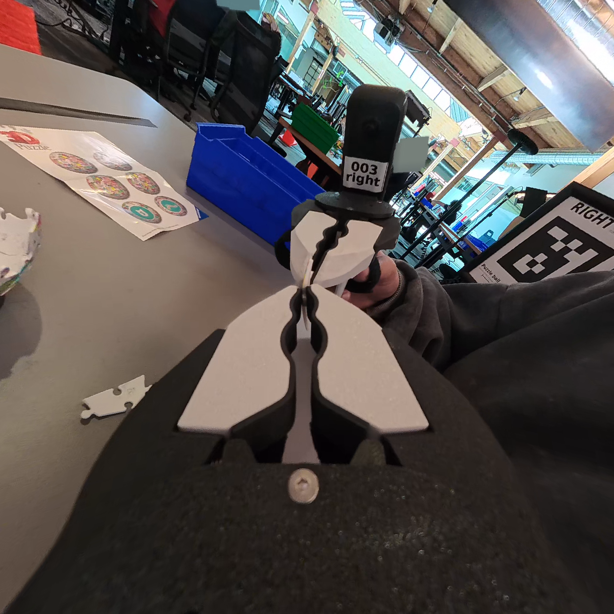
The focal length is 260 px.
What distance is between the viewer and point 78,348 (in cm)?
20.3

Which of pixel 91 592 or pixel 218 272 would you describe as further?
pixel 218 272

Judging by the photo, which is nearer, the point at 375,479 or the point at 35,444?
the point at 375,479

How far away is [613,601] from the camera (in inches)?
6.42

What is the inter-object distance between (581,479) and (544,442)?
3.3 cm

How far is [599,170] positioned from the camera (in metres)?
2.918

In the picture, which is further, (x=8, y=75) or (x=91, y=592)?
(x=8, y=75)

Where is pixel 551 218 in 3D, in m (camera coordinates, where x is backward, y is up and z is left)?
(-0.614, 0.210, -0.583)

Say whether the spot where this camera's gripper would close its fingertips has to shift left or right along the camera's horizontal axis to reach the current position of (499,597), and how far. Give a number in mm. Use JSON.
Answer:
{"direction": "right", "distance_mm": 29}

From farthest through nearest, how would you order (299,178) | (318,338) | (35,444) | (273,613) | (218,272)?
1. (299,178)
2. (218,272)
3. (35,444)
4. (318,338)
5. (273,613)

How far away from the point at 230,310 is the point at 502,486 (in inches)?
12.04

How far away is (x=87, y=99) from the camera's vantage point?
46.2 centimetres

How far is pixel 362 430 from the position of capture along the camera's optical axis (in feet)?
0.209

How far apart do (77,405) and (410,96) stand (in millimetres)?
2691

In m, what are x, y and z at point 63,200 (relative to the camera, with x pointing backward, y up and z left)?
(-0.287, 0.118, 0.271)

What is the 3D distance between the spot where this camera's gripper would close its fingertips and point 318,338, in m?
0.050

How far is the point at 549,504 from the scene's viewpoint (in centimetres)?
21.1

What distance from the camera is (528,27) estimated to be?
2709 mm

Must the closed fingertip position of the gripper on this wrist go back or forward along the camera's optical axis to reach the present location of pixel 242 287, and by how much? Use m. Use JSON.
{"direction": "forward", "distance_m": 0.224}

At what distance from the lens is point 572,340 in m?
0.275

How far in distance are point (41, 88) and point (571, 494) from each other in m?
0.817

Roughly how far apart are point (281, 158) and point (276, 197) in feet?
0.703

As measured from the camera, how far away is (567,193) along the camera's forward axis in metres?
0.602

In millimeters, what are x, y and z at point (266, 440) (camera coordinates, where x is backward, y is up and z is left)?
(-72, -37, 11)

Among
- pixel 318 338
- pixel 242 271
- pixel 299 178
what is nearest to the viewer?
pixel 318 338

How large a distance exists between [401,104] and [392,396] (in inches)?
8.40

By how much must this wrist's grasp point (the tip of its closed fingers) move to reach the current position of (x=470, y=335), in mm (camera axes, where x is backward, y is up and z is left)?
(-219, -50, -231)
